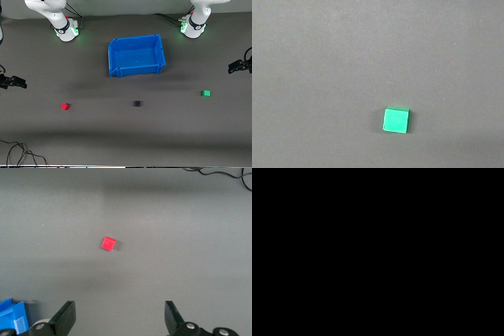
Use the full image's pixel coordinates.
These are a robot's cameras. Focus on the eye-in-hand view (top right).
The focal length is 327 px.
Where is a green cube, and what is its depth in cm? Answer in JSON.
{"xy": [396, 121], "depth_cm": 52.1}
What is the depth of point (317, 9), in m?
0.51
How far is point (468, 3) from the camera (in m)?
0.51
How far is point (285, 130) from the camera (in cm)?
55.5
